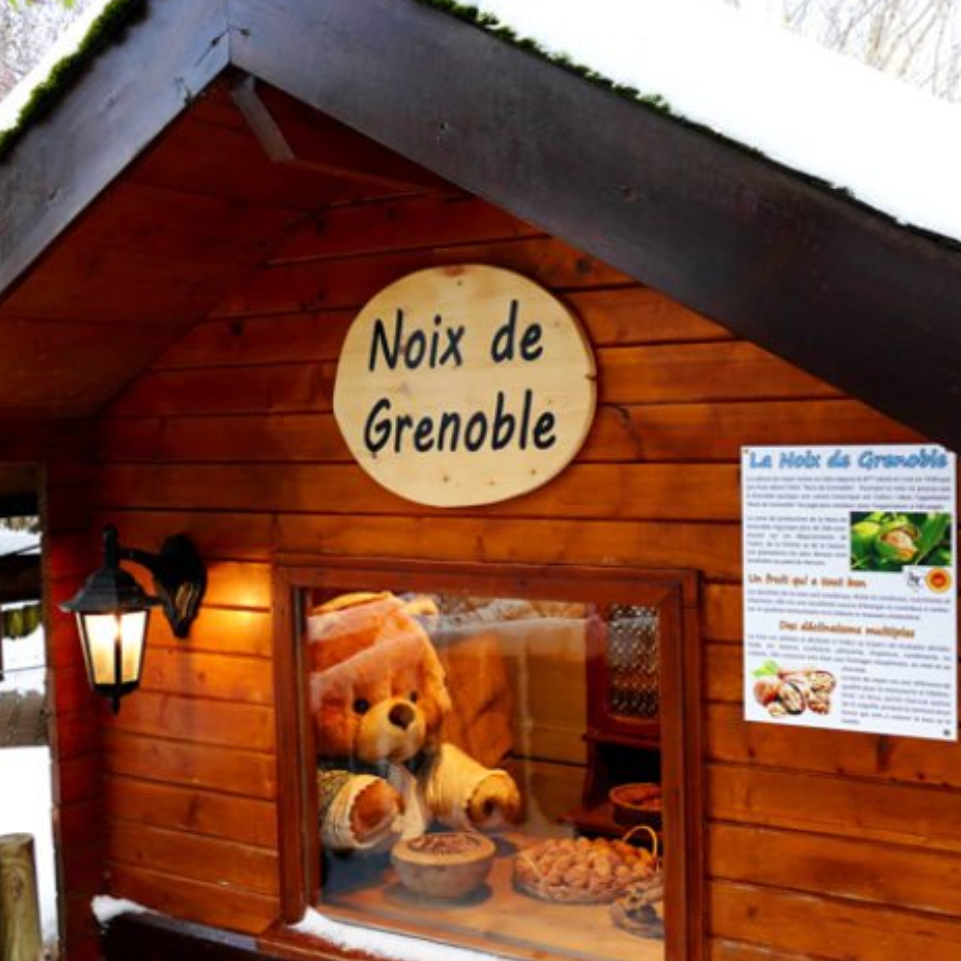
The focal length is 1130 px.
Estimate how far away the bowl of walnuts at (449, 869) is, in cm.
345.3
